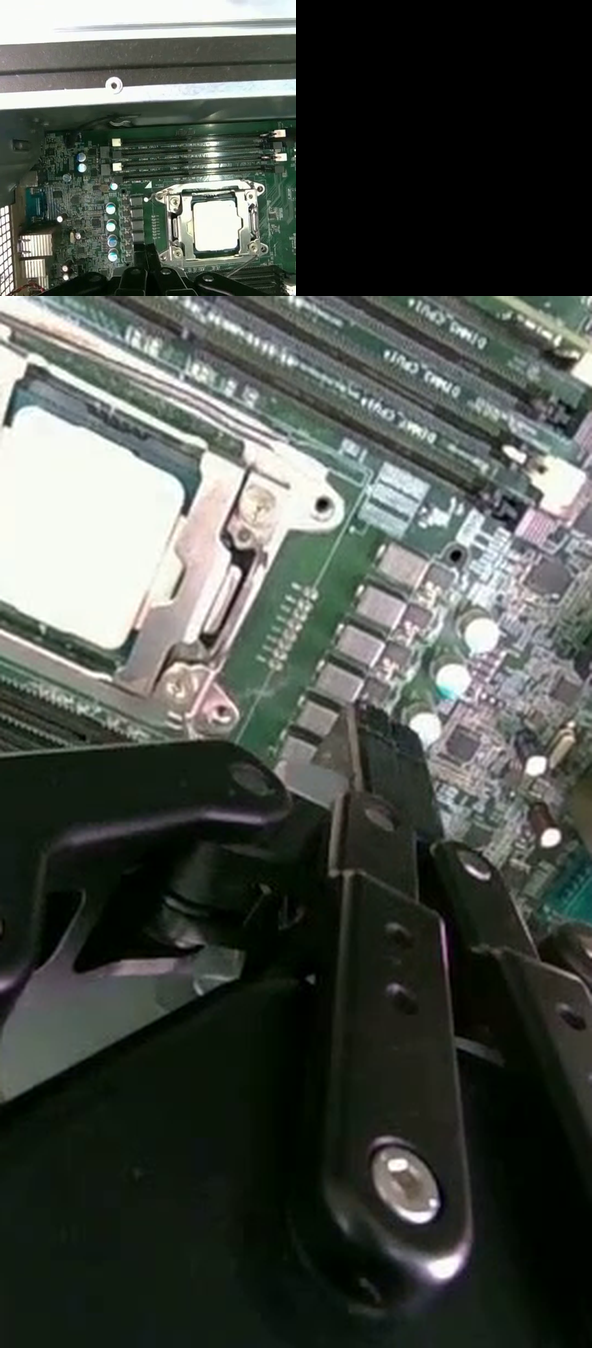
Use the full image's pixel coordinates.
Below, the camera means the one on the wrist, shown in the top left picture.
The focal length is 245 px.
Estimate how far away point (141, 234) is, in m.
0.21
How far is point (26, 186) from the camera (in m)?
0.19
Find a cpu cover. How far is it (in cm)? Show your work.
Pixel: (179, 221)
Endpoints: (167, 227), (257, 219)
Size in the image = √((257 − 167)² + (227 − 219)²) = 90 px
Actual size ≈ 8.2 cm
Depth = focal length × actual size / size in the image = 245 × 8.2 / 90 = 22.3 cm
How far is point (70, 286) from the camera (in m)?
0.10
